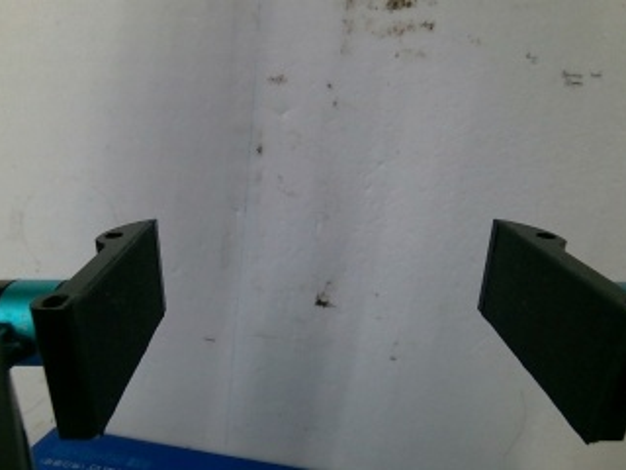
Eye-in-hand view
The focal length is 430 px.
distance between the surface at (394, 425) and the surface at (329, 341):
2.1 inches
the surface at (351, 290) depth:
7.9 inches
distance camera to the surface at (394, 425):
8.2 inches
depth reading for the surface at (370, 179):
7.6 inches
